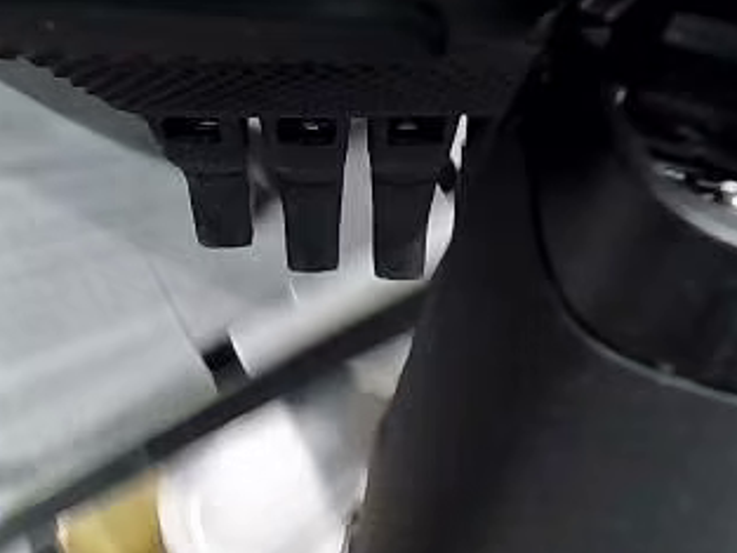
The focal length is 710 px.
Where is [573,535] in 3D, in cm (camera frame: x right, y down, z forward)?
(1.9, 2.4, 6.7)

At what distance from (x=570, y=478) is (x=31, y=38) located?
0.06 m

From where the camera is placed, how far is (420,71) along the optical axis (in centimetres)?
6.8

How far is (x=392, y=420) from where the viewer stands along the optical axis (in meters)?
0.08

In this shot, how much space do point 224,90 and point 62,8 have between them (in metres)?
0.03

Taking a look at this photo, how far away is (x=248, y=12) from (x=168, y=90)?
29 millimetres

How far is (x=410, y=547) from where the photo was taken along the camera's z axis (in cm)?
7.8

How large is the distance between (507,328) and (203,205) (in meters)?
0.12

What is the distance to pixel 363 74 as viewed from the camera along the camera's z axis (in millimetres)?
70

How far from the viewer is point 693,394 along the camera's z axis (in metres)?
0.06

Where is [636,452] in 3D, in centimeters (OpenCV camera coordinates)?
(2.2, 1.5, 6.0)

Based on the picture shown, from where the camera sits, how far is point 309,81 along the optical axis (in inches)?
2.99

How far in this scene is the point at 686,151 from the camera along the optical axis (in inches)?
2.09

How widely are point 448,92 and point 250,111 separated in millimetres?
27

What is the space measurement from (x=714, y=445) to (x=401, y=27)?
0.138 feet

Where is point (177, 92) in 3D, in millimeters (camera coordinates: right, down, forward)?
(-22, -22, 83)

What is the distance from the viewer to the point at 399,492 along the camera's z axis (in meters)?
0.08

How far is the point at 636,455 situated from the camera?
0.06m
